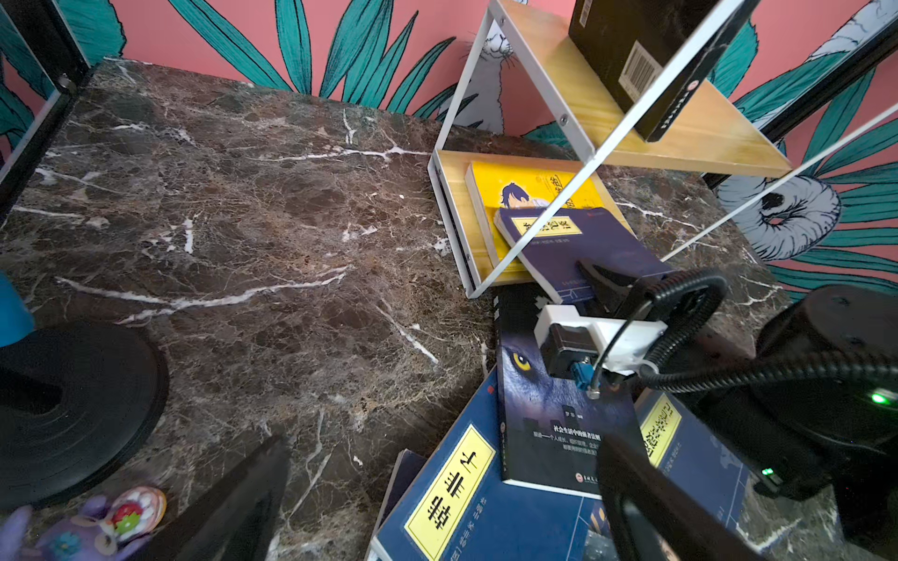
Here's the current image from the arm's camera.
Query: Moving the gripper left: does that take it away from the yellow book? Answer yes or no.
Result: Yes.
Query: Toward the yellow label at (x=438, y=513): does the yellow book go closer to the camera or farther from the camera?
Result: closer
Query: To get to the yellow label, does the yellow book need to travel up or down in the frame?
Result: down
